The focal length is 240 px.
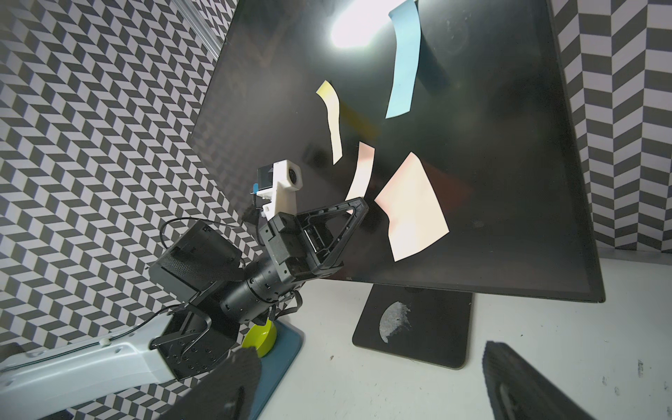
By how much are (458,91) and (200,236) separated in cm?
28.2

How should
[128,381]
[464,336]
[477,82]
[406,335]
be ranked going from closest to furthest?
[477,82] → [128,381] → [464,336] → [406,335]

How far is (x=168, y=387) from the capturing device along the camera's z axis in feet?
2.227

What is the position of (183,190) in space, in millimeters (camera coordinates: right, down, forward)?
(-482, -75, 675)

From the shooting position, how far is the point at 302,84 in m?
0.241

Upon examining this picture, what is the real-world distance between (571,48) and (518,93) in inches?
9.32

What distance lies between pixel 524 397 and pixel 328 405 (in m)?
0.505

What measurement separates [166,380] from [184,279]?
0.119 meters

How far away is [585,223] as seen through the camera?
0.158 metres

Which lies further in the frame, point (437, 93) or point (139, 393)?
point (139, 393)

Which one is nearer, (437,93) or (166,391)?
(437,93)

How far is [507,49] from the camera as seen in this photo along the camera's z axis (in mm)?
135

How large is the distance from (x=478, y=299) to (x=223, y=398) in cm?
48.6

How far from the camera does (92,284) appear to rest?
0.567m

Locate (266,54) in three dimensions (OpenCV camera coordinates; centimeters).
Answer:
(-9.0, -16.4, 25.1)

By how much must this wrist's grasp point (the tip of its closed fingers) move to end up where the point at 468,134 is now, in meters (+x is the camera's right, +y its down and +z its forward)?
(0.080, -0.107, 0.074)

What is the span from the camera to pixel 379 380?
444mm

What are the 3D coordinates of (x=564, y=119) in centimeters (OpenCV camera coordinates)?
(12.6, -5.5, 13.8)

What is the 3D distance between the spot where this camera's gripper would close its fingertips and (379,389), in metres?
0.420

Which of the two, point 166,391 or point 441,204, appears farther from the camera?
point 166,391

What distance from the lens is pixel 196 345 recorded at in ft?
0.883

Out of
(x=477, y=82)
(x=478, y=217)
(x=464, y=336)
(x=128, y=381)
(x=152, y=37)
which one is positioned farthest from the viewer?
(x=152, y=37)

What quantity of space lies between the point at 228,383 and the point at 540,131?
197 millimetres

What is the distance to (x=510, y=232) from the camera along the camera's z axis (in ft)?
0.622

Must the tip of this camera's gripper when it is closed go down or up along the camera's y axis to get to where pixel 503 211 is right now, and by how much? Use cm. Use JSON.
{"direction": "up", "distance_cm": 5.6}

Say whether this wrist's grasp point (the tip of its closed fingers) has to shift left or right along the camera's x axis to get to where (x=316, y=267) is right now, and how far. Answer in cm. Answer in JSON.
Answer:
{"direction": "left", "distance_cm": 4.2}

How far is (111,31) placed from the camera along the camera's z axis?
0.576 metres
